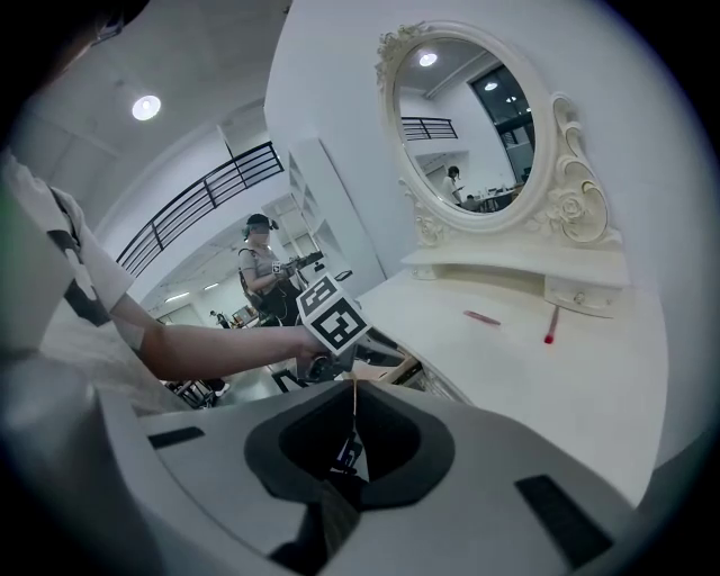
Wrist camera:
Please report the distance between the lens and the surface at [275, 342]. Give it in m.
Roughly 0.23 m.
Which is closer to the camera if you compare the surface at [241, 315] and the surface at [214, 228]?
The surface at [214, 228], I think.
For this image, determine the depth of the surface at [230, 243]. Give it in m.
Its depth is about 3.47 m.
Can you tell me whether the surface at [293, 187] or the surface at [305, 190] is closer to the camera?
The surface at [305, 190] is in front.
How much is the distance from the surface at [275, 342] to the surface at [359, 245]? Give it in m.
approx 1.21 m
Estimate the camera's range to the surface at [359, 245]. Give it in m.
Its depth is about 1.33 m.
